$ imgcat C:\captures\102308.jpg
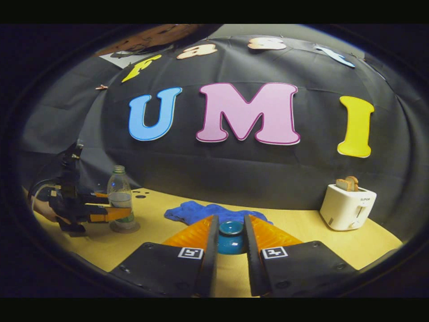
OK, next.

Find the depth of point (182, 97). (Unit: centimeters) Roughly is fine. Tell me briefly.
The image puts point (182, 97) at a depth of 59 cm.

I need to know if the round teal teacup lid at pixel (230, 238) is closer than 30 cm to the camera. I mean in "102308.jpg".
Yep.

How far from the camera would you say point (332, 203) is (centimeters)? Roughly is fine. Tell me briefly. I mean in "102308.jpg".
Point (332, 203) has a depth from the camera of 34 cm.

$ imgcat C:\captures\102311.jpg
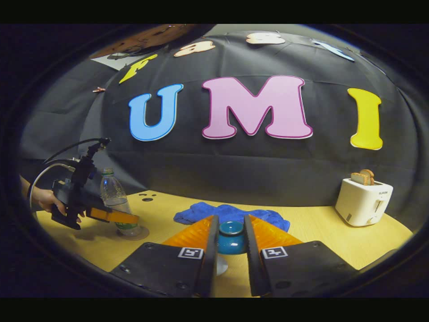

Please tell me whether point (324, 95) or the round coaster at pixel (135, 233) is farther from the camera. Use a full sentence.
For point (324, 95) versus the round coaster at pixel (135, 233), the deeper object is point (324, 95).

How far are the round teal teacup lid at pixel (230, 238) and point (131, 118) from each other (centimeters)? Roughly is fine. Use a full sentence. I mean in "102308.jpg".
In the real scene, the round teal teacup lid at pixel (230, 238) and point (131, 118) are separated by 82 cm, point to point.

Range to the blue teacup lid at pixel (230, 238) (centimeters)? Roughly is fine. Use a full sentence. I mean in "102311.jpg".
The camera's distance to the blue teacup lid at pixel (230, 238) comes out to 11 cm.

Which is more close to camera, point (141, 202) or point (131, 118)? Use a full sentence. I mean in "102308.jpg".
The nearer to the camera, of point (141, 202) and point (131, 118), is point (141, 202).

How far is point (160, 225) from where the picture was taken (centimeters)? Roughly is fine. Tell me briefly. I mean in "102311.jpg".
The distance from the camera to point (160, 225) is 39 cm.

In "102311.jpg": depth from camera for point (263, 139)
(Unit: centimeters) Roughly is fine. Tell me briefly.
Point (263, 139) is at a depth of 46 cm.

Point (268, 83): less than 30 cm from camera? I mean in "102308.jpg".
Nope.

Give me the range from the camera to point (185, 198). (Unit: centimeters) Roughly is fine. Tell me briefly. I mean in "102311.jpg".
The depth of point (185, 198) is 66 cm.

